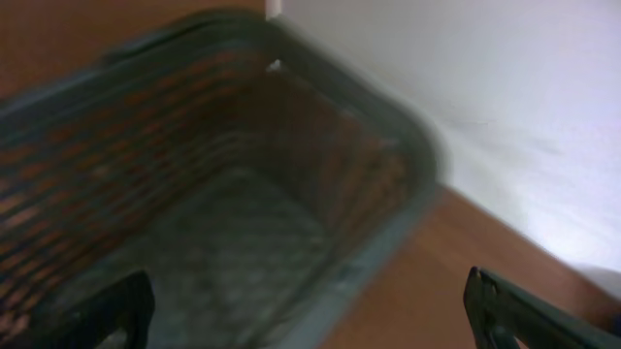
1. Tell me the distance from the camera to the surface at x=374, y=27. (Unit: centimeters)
51 centimeters.
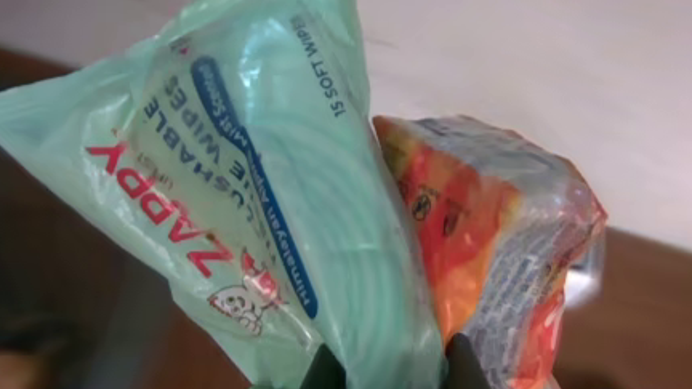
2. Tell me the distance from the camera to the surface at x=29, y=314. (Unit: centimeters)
44 centimeters.
